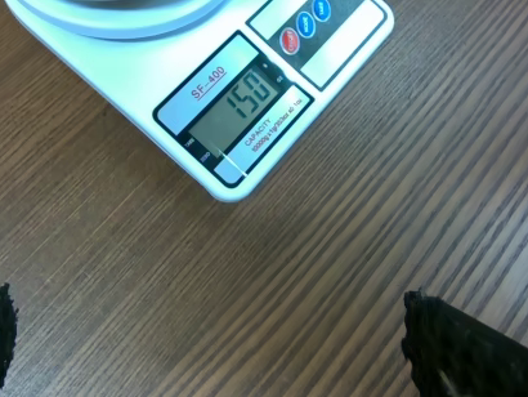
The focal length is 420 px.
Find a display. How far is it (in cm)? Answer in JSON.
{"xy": [250, 94], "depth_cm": 21.6}
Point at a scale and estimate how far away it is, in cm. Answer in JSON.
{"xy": [222, 57], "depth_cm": 21.8}
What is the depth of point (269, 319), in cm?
20.4
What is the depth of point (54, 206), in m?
0.212
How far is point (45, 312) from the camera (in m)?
0.198
